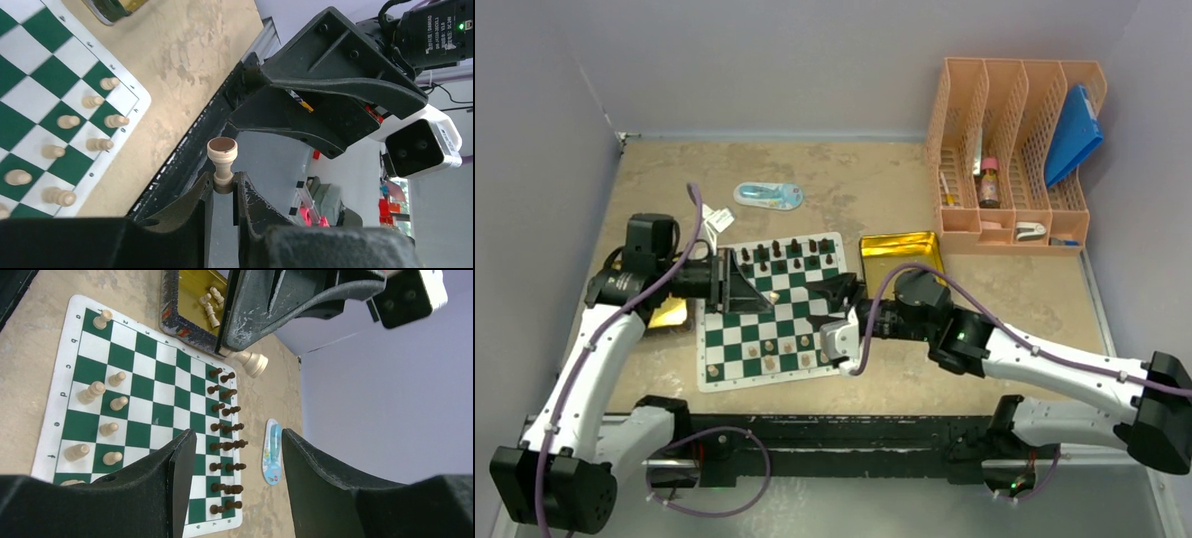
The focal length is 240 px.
lateral correction for the gold tray at (184,292)	left
the flat green-and-white checkered board at (139,399) ahead of fingertips along the gripper's axis (inches)	6
L/R of the flat green-and-white checkered board at (139,399) w.r.t. gripper	left
the gold tray at (184,292) offset from the gripper tips along pointing direction (inches)	16
